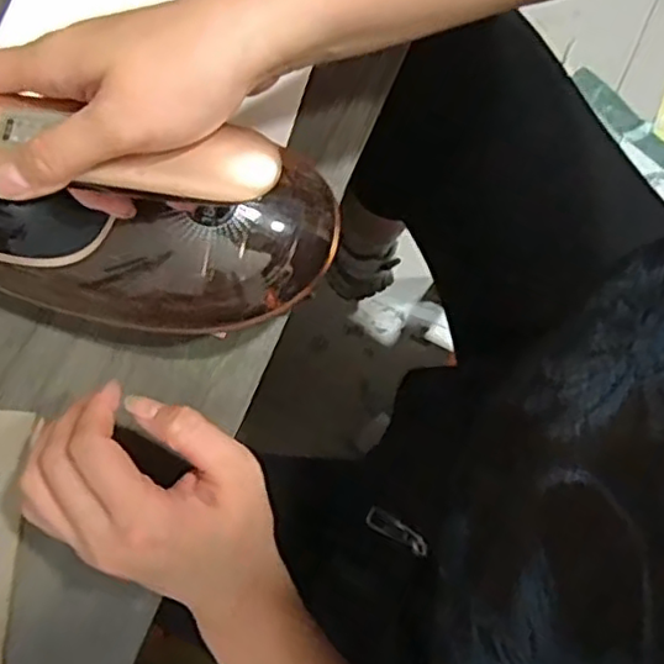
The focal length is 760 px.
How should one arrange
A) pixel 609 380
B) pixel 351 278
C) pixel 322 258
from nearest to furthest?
pixel 609 380 < pixel 322 258 < pixel 351 278

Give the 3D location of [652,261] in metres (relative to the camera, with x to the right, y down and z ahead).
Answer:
(0.128, -0.030, 0.317)

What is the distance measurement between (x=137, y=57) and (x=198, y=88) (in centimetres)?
2.5

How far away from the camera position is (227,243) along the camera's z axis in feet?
1.24

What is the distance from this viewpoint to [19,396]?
0.41 metres

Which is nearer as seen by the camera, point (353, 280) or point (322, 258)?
point (322, 258)

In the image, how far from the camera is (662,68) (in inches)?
48.92

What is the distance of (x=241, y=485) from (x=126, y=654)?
0.378 ft

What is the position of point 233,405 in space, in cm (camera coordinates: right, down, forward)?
(-5.5, 4.0, 41.8)

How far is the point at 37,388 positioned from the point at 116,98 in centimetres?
20.2

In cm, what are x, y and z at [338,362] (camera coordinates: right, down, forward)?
(0.7, 4.2, 113.3)

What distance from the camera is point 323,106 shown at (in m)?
0.44

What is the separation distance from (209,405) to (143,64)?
203 millimetres

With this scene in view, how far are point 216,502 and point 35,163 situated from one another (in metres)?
0.17

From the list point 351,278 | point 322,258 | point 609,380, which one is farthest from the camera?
point 351,278

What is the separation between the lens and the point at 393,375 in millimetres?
1146

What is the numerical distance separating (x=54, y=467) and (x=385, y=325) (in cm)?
85.9

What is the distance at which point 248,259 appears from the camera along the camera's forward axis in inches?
14.98

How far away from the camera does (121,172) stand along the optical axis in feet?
0.96

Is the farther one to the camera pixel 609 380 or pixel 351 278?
pixel 351 278

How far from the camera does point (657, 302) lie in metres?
0.29

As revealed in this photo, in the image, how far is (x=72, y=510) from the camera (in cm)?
32.9
